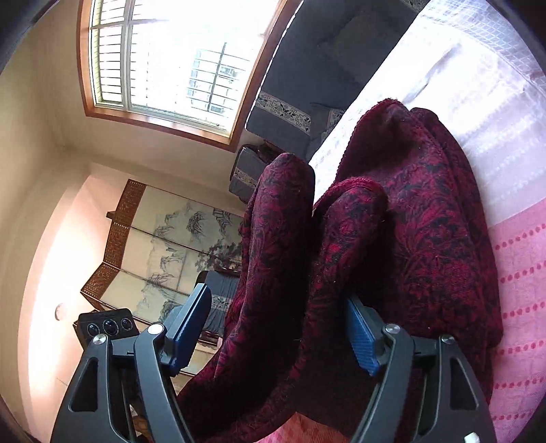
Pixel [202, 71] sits 121.8cm from the camera.
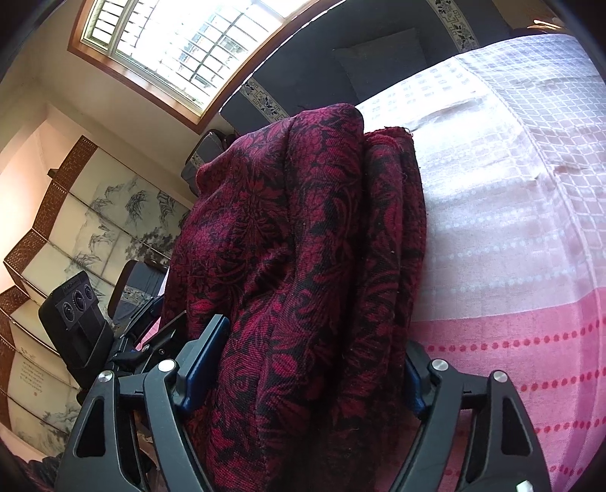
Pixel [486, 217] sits 10.4cm from the camera.
